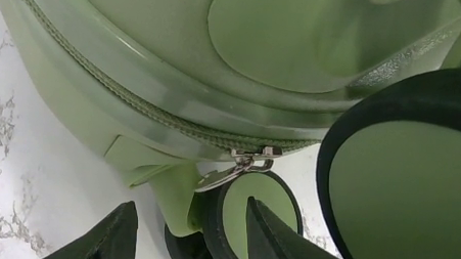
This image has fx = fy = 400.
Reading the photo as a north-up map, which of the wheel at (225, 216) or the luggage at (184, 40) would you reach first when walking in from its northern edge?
The luggage
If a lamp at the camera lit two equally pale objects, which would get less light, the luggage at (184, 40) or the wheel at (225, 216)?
The wheel
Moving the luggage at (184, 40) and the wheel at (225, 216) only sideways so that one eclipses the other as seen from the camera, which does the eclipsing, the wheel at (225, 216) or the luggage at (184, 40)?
The luggage
